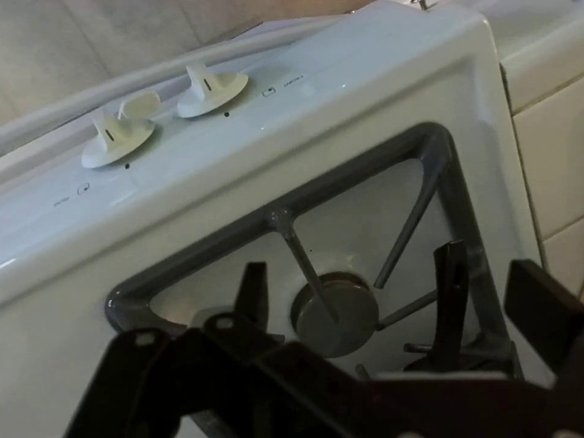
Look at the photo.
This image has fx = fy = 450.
Tell me how far into the scene the dark metal grate at (194, 260) sits, measured from the camera. Measure in centimetres. A rough figure will do. Return JSON.
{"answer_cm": 29}
Do you think the dark handle at (450, 292) or point (99, 38) is closer to the camera? Return JSON.
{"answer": "dark handle at (450, 292)"}
depth from camera for point (545, 416)
Measure in centimetres. A rough figure will do. Return JSON.
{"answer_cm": 7}
Tell me if point (257, 25) is beyond 70 centimetres from the camera. Return JSON.
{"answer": true}
How far back from the lens is point (536, 73), in centimetres? A rough figure will do. Return JSON.
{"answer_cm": 29}
Based on this photo, what's the distance between the dark handle at (450, 292) and the dark metal grate at (194, 260), in centimetres? A rough figure will do. Return JSON.
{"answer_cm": 17}
Of point (272, 194) and point (286, 401), which one is farther from the camera? Return JSON.
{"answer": "point (272, 194)"}
